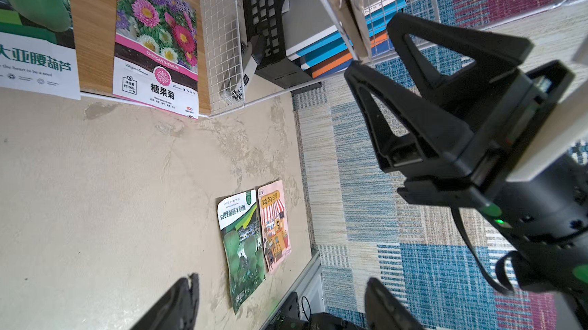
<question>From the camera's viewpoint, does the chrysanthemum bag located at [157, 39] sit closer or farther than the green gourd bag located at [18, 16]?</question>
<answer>farther</answer>
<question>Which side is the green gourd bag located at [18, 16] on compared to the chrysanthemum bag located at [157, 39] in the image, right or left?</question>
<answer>left</answer>
